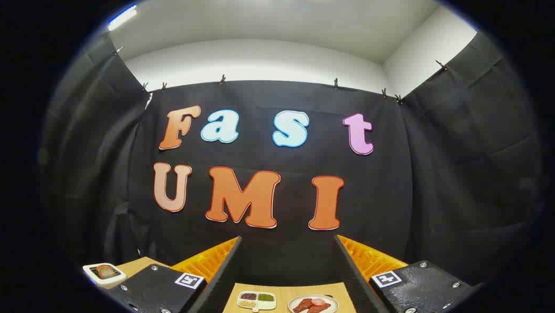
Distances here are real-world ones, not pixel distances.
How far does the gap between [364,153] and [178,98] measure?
1.366 m

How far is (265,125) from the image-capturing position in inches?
36.97

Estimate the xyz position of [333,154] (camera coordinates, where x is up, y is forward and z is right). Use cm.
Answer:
(1.2, 85.7, 28.8)

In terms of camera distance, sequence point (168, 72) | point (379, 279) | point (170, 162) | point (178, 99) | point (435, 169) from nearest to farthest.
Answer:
point (379, 279) < point (435, 169) < point (170, 162) < point (178, 99) < point (168, 72)

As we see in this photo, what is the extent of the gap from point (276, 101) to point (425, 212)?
1103 mm

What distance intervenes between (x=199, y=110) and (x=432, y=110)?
1.401 m

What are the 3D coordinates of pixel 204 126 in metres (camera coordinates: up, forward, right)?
(0.214, 0.977, -0.445)

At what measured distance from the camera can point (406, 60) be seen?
125.8 centimetres

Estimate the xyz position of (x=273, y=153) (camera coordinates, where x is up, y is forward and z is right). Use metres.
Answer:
(0.016, 0.878, -0.023)

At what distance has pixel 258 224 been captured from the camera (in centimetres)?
76.1

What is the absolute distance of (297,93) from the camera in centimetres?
103.7

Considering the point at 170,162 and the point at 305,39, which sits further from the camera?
the point at 305,39

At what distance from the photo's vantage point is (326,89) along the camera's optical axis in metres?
1.053

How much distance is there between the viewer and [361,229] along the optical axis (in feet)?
2.384

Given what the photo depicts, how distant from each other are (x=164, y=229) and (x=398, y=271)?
3.852ft

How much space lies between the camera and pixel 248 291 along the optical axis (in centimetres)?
55.0

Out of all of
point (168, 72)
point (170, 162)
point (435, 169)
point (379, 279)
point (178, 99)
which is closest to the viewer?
point (379, 279)

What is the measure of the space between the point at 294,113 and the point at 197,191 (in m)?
0.733

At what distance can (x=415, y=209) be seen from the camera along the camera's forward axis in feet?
2.174

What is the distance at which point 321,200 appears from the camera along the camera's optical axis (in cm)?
78.3

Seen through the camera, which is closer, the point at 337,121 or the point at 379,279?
the point at 379,279

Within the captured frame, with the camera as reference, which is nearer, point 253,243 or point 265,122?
point 253,243

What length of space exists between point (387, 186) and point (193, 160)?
107.4 centimetres
